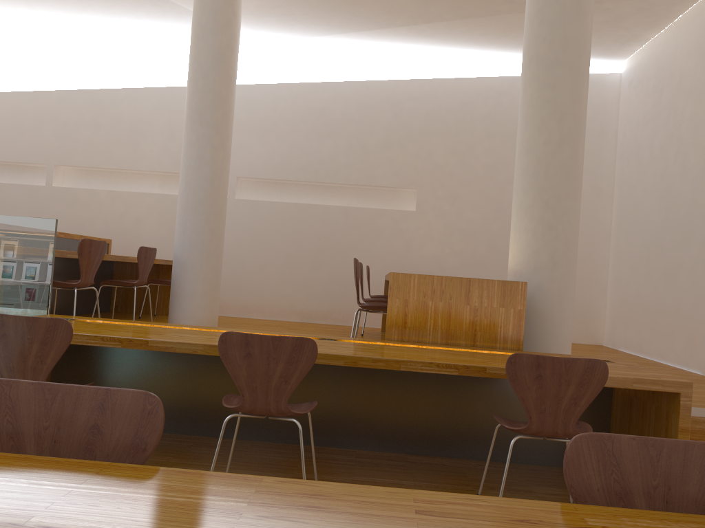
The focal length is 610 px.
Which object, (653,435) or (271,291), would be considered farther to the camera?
(271,291)

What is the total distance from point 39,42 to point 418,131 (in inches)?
186

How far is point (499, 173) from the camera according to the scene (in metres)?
7.02

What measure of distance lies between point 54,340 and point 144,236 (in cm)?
500

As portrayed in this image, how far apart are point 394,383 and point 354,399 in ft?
0.77

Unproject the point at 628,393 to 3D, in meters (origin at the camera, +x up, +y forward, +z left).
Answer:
(-0.65, 3.08, -1.39)

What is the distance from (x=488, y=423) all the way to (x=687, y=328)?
2744 millimetres

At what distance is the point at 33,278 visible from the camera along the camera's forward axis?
3468mm

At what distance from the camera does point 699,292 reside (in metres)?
4.94

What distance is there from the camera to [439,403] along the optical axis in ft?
10.9

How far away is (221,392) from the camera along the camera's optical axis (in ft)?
11.1

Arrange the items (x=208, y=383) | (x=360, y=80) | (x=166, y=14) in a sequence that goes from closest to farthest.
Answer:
(x=208, y=383) → (x=166, y=14) → (x=360, y=80)

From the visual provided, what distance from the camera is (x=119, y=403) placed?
1157 mm

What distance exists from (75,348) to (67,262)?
2551mm

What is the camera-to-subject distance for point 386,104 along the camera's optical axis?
7097 mm

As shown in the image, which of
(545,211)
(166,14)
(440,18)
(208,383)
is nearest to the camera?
(208,383)

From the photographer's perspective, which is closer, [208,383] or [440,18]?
[208,383]

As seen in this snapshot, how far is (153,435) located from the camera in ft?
3.73

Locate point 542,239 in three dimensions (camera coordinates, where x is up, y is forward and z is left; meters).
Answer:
(0.15, 3.80, -1.18)

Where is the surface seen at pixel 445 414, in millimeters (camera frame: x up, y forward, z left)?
(-821, 3316, -507)

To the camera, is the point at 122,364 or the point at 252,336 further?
the point at 122,364

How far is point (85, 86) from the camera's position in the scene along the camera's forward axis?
739cm

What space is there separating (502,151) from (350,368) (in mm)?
4477
